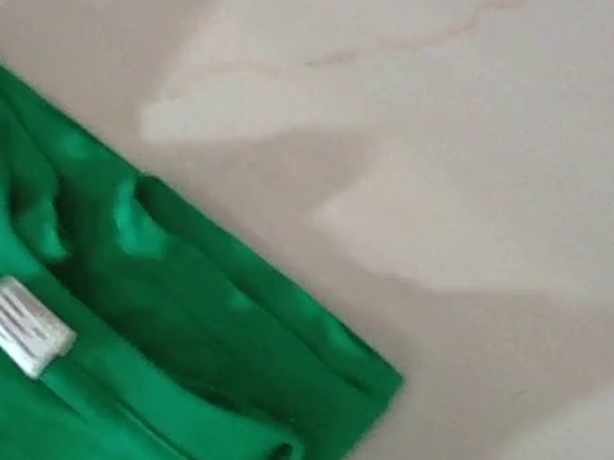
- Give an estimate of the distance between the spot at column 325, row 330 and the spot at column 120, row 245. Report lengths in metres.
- distance from the spot at column 325, row 330 to the spot at column 120, row 245 is roughly 0.077 m
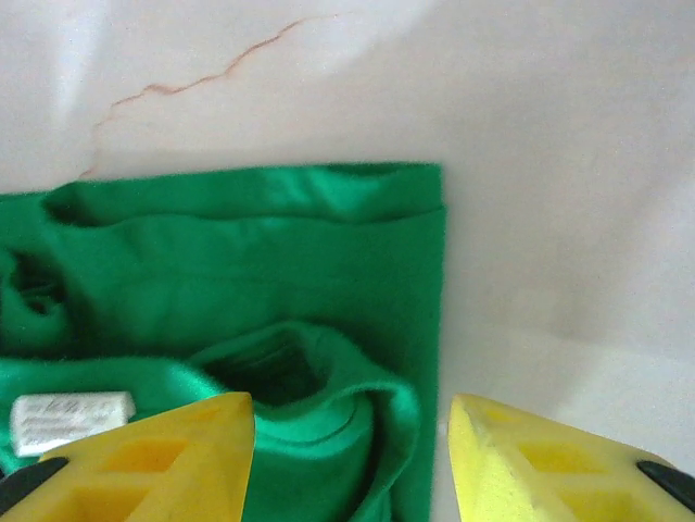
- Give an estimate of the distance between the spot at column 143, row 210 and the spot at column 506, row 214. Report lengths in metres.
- distance from the spot at column 143, row 210 to the spot at column 506, row 214 is roughly 0.100 m
